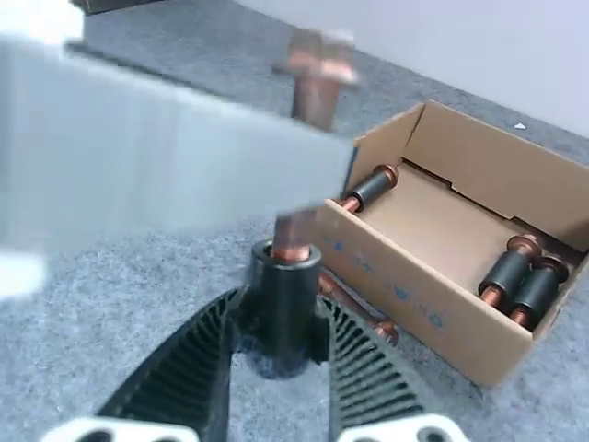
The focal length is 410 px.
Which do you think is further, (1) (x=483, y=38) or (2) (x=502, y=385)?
(1) (x=483, y=38)

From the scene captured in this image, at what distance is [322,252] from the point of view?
25.3 cm

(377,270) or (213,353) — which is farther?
(377,270)

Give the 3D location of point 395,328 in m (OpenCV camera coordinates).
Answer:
(0.050, 0.059, 0.231)

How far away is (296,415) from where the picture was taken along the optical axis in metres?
0.196

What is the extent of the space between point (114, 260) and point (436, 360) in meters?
0.198

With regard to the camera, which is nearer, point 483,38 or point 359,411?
point 359,411

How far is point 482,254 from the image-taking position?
27.7cm

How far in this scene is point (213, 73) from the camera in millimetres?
468

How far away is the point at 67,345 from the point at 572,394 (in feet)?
0.852

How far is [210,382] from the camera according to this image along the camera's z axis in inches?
3.45

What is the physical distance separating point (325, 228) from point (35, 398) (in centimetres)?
16.6

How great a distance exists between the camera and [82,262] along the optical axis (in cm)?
25.6

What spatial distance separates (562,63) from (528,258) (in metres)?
0.235

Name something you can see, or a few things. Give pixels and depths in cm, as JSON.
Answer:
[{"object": "black sleeve", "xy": [282, 280], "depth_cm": 10.1}]

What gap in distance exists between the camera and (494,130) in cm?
28.9

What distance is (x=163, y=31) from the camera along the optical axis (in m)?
0.554

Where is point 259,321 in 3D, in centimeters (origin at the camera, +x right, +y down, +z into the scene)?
(-1.1, 2.6, 10.6)
